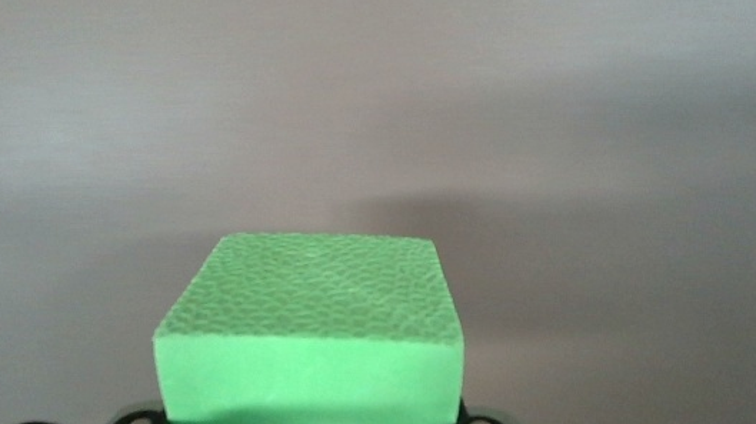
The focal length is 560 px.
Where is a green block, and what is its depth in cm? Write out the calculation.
Location: (309, 349)
Edge pixels: (159, 376), (460, 376)
Apparent span = 460 - 159 = 301 px
Actual span ~ 5.8 cm
Depth = focal length * actual span / apparent span = 560 * 5.8 / 301 = 10.8 cm
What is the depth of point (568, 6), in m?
0.243
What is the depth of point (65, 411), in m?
0.263
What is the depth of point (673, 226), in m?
0.254
